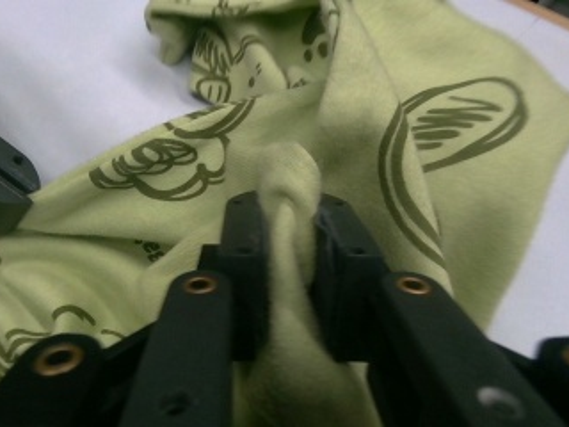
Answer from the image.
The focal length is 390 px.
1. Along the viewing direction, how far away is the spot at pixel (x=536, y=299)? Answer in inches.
6.6
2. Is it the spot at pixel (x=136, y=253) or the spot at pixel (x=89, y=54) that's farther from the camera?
spot at pixel (x=89, y=54)
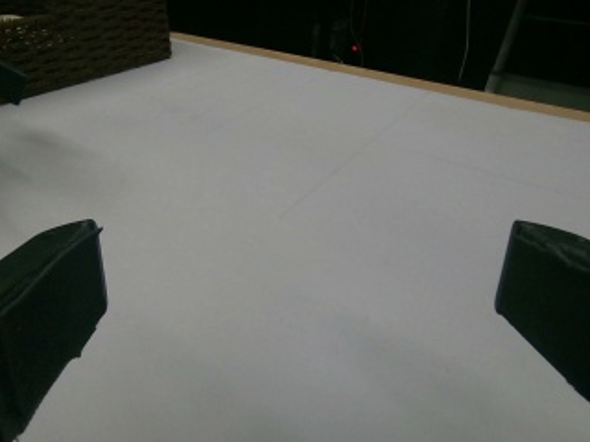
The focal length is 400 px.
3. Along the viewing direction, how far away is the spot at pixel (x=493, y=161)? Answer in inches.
12.3
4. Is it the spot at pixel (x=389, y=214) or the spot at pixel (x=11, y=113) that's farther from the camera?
spot at pixel (x=11, y=113)
